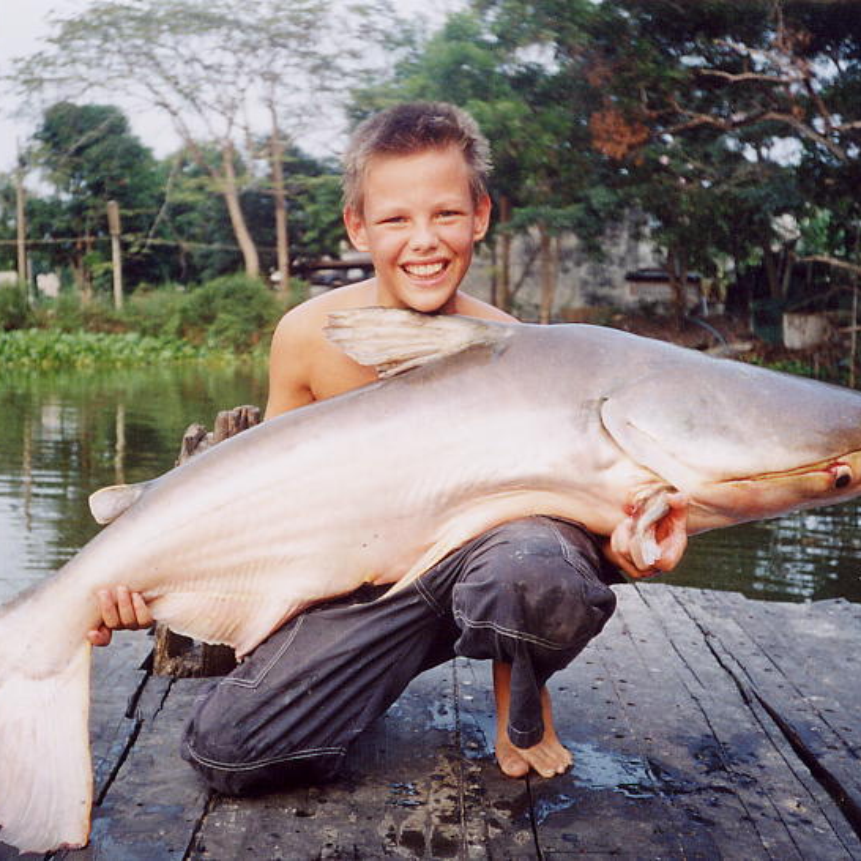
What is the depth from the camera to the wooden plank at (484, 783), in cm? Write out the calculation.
Opposite edges: (485, 663), (504, 860)
Real size parallel to the image plane ≈ 35.8 cm
Apparent size = sqrt((504 - 485)^2 + (860 - 663)^2) = 198 px
Focal length ≈ 1110 px
Depth = focal length * real size / apparent size = 1110 * 35.8 / 198 = 200.7 cm
